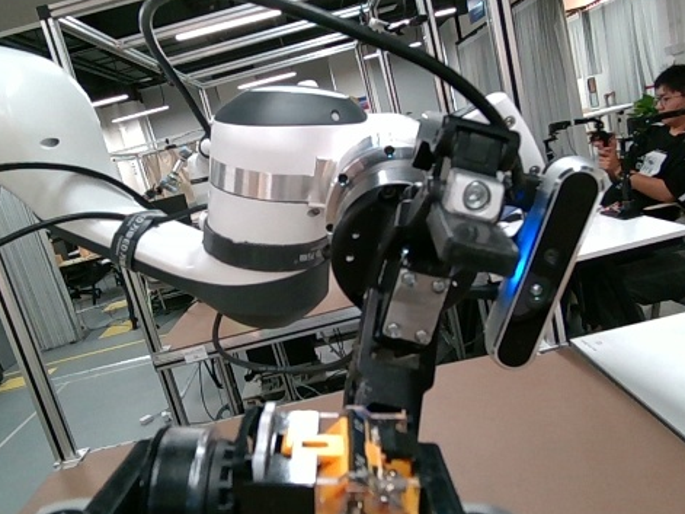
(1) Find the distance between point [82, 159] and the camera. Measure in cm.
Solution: 43.0cm
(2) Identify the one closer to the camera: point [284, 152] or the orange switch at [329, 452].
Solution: the orange switch at [329, 452]
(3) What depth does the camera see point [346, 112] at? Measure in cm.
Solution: 35.5cm
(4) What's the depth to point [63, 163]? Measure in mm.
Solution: 417mm
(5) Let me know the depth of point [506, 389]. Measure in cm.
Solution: 113.2cm
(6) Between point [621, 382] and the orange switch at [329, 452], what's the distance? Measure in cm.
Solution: 107.9cm
